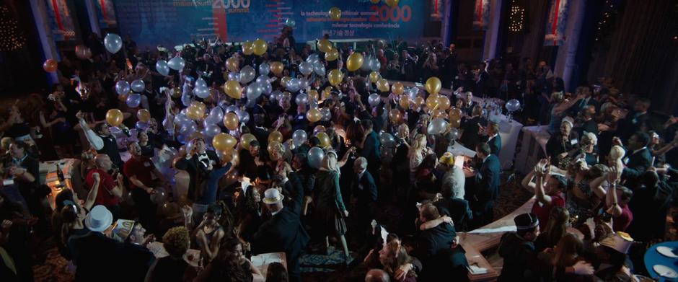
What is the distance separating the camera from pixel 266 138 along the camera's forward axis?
541 centimetres

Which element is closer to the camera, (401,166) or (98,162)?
(98,162)

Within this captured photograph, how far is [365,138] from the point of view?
16.1 ft

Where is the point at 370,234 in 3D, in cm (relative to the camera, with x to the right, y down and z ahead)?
(32, 95, 374)

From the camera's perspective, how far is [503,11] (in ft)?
38.4

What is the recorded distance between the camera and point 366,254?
4.45 m

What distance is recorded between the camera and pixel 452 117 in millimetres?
6027

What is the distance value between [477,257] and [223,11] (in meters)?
14.5

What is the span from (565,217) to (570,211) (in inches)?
40.9

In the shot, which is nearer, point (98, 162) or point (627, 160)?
point (98, 162)

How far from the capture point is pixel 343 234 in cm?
418

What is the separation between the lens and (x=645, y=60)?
8.88 m

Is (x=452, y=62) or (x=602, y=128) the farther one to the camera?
(x=452, y=62)

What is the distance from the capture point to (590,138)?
4.45 m

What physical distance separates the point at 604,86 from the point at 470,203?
455cm

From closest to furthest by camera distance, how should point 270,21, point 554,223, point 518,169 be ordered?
point 554,223, point 518,169, point 270,21

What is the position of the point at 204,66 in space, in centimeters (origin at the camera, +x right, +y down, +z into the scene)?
(-370, -205, 1020)

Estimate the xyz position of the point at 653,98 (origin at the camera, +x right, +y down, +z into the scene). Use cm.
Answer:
(775, -105, 911)

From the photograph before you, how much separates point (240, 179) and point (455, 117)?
3.56 metres

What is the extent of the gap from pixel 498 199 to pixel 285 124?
349cm

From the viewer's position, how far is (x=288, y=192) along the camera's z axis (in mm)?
3686

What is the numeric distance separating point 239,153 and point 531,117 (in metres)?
7.21

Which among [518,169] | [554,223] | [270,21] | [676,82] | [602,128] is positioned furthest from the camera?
[270,21]
